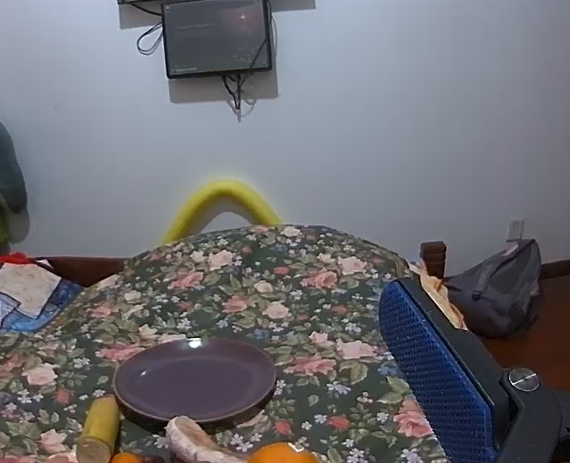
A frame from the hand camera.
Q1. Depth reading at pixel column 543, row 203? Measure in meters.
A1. Seen from the camera, pixel column 543, row 203 lies at a depth of 1.81 metres.

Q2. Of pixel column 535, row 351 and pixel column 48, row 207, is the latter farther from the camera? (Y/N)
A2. Y

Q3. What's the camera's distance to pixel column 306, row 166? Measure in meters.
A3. The image puts pixel column 306, row 166 at a depth of 1.75 metres.

